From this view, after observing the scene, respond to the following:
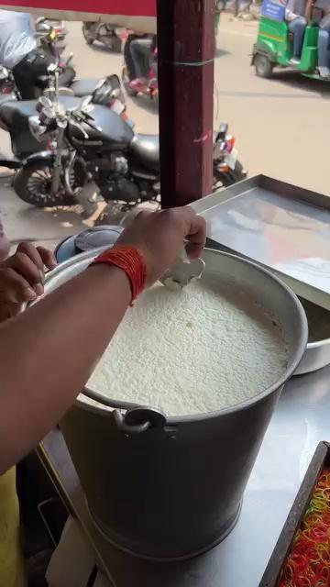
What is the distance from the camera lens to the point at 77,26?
409 inches

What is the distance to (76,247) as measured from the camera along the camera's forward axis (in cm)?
132

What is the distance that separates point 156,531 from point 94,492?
0.11 meters

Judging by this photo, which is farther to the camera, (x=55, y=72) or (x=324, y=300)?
(x=55, y=72)

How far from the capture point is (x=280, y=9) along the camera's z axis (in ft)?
19.6

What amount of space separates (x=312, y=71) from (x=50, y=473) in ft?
21.4

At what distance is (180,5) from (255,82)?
6.21m

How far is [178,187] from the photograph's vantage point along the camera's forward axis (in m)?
1.40

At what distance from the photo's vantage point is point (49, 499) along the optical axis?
1273 mm

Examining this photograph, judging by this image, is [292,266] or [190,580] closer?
[190,580]

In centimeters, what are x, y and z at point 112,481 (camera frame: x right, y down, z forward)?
(-7, 25, 67)

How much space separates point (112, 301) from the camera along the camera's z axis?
0.48 metres

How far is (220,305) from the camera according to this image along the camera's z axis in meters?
0.83

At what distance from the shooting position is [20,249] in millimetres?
767

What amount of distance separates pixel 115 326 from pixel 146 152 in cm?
286

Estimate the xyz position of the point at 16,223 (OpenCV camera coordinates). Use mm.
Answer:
(-1076, -506, 3562)

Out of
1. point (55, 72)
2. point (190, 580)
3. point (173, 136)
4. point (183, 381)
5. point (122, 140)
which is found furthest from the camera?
point (55, 72)

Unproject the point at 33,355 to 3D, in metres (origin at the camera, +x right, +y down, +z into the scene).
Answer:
(-0.11, 0.05, 0.42)

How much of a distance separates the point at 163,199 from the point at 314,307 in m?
0.58

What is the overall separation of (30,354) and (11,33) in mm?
4836

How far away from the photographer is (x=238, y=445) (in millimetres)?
625

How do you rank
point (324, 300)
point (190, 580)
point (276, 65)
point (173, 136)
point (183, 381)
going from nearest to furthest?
point (183, 381) < point (190, 580) < point (324, 300) < point (173, 136) < point (276, 65)

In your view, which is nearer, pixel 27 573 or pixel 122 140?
pixel 27 573
